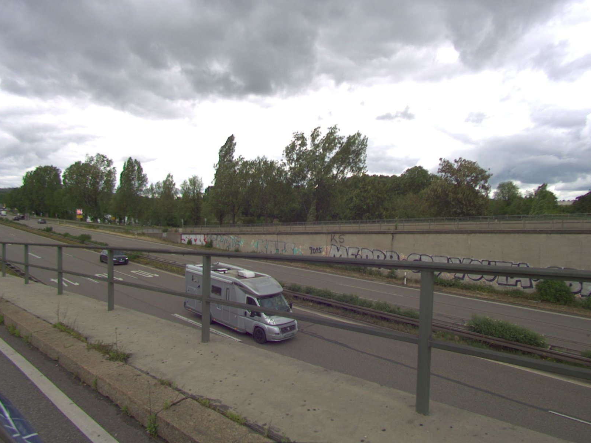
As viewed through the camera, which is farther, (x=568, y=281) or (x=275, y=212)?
(x=275, y=212)

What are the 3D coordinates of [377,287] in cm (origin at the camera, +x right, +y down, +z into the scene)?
(712, 561, 3216)

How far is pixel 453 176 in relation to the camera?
138 ft

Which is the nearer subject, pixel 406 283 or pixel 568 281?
pixel 568 281

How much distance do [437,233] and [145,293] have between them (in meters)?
25.0

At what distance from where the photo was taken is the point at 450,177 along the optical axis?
41.8 metres

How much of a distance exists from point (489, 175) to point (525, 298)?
16745 mm

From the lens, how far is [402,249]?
35.8 metres

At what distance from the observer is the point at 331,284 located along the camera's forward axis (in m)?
33.2

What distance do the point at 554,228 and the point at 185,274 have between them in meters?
31.9

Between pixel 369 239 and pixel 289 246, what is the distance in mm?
11401

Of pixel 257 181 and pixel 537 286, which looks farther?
pixel 257 181

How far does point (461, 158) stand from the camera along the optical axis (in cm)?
4249

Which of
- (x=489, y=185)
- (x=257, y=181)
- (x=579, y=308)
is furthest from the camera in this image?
(x=257, y=181)

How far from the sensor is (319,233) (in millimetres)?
42288

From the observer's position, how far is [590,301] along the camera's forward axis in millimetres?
26238

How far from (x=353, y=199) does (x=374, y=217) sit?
145 inches

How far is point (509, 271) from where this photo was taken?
97.6ft

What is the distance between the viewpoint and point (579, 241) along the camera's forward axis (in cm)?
2687

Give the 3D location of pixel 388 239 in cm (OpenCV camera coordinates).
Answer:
(920, 170, 3672)

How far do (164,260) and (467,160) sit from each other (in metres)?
38.1

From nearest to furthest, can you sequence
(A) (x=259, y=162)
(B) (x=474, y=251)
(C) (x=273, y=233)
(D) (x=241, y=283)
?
(D) (x=241, y=283) < (B) (x=474, y=251) < (C) (x=273, y=233) < (A) (x=259, y=162)

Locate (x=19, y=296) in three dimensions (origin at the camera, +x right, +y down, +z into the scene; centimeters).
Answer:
(-554, 147, 734)
